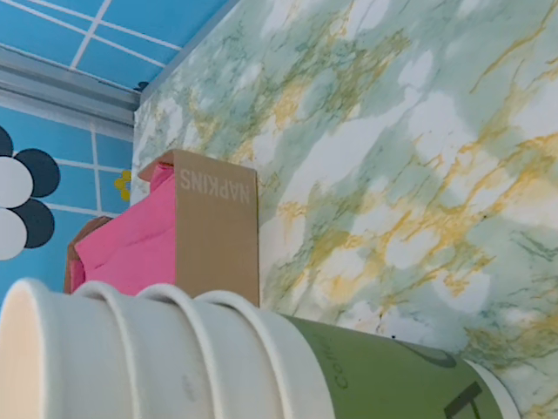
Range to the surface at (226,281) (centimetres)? 34.2 centimetres.
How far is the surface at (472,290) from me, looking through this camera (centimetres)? 22.5 centimetres.
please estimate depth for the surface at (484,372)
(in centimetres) 20.3 centimetres.
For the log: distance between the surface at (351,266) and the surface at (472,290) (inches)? 2.8 inches.
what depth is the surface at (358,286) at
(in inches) 10.9 inches.
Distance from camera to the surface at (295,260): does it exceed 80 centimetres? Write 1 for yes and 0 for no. 0
